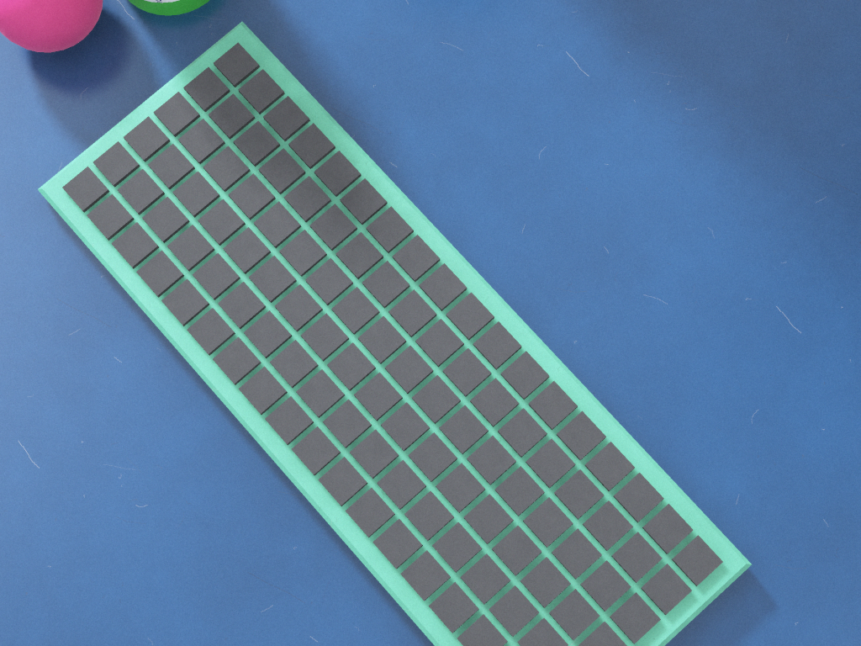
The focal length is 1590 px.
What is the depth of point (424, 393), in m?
0.735
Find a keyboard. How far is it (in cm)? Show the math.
Location: (385, 369)
Edges: (288, 477), (490, 287)
Size in the image = sqrt((490 - 288)**2 + (477 - 287)**2) = 277 px
Physical size ~ 12.9 cm
Depth = focal length * physical size / size in the image = 1590 * 12.9 / 277 = 74.0 cm
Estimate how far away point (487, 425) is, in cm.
73.3
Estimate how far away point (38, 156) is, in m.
0.789
